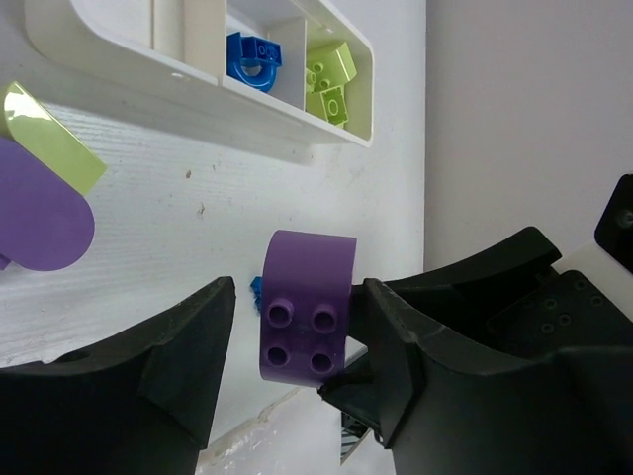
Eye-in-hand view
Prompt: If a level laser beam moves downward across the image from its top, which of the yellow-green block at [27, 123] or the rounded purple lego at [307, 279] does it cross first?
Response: the yellow-green block

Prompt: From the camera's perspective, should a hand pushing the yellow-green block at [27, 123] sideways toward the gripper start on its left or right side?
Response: left

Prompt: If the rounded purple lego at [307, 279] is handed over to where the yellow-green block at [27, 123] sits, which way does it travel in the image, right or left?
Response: left

